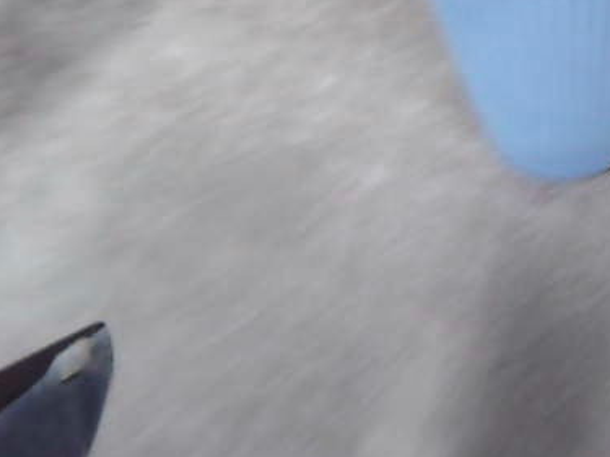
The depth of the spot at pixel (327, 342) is 25cm.
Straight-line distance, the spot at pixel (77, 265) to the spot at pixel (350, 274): 11cm.
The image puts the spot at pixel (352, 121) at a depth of 29cm.
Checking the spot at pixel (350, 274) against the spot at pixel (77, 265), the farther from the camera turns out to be the spot at pixel (77, 265).
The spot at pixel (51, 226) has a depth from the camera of 31cm.
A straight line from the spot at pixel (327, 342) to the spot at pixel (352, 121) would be 9cm long.
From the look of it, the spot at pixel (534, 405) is 21cm from the camera.
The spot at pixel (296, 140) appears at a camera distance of 29cm.
